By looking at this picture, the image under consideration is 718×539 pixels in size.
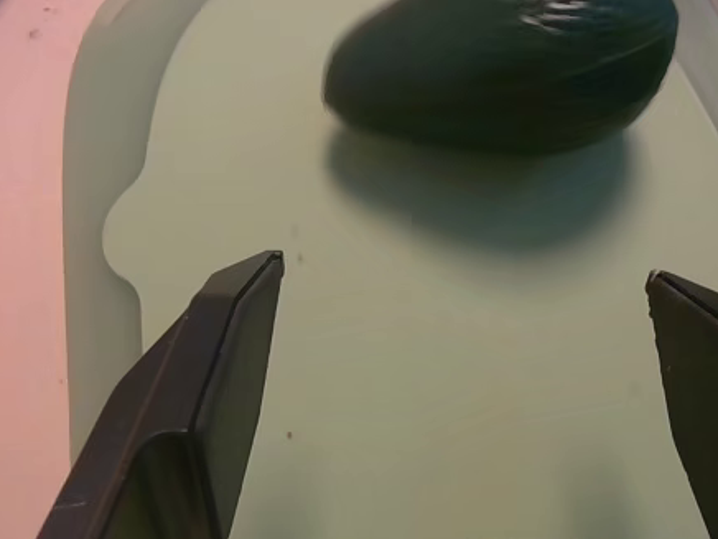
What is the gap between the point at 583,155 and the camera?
199mm

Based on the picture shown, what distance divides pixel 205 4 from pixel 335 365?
143mm

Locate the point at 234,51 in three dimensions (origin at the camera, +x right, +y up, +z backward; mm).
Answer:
(-43, 76, -230)

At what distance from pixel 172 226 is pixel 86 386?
54mm

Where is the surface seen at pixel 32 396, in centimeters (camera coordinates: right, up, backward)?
(-9.7, -3.8, -20.2)

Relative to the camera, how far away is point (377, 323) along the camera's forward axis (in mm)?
191

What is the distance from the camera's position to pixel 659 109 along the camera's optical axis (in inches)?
7.89

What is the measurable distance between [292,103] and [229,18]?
0.146 ft

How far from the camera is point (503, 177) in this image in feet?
0.66

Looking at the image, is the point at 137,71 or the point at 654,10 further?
the point at 137,71

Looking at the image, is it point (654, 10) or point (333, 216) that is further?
point (333, 216)

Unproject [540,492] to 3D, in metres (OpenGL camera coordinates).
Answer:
(0.048, -0.059, -0.170)

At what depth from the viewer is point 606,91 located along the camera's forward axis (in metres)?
0.16

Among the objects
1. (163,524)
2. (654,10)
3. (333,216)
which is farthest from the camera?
(333,216)

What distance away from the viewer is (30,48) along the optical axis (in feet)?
0.80

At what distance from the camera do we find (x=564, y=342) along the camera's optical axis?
18.1 centimetres

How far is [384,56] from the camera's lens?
0.17 m

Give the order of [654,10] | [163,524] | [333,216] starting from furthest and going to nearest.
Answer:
[333,216], [654,10], [163,524]

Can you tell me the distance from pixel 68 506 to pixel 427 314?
0.13 m

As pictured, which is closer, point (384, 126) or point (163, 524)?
point (163, 524)

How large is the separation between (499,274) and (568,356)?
0.03 metres

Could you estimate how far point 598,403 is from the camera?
0.574 ft

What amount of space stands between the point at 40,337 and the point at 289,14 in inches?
5.32
